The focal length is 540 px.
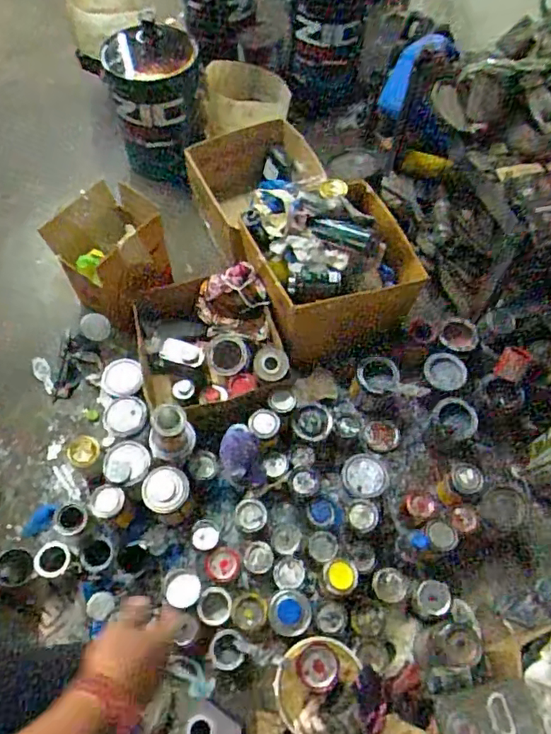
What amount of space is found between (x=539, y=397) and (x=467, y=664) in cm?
64.0

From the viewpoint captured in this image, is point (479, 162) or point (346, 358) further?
point (346, 358)

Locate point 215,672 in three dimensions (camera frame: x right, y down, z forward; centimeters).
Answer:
(-13.3, 67.5, 119.5)

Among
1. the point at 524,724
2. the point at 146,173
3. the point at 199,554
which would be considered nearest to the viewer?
the point at 524,724

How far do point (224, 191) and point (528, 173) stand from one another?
1108mm

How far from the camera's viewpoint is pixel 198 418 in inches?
54.22

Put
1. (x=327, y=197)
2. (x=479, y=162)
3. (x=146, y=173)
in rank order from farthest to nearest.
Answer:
(x=146, y=173)
(x=327, y=197)
(x=479, y=162)

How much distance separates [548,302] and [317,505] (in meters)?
0.736

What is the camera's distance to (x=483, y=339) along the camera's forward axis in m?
1.365

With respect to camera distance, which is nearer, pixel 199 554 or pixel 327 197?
pixel 199 554

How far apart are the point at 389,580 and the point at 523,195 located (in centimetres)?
90.5

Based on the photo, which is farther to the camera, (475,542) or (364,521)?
(475,542)

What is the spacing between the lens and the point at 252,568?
125.5 cm

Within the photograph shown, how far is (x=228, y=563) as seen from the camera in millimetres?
1262

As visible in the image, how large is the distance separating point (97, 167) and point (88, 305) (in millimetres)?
433

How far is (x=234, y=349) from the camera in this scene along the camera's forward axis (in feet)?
4.901

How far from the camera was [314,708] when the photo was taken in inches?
37.92

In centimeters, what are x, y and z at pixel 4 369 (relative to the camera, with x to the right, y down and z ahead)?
(-79.6, 0.7, 157.6)

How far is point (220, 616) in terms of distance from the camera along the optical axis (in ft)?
3.940

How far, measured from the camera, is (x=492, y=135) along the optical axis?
1.078m

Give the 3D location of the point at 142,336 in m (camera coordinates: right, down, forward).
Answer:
(-0.381, -0.088, 1.537)

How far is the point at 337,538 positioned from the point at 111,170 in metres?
1.274

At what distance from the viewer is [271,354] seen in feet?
4.407
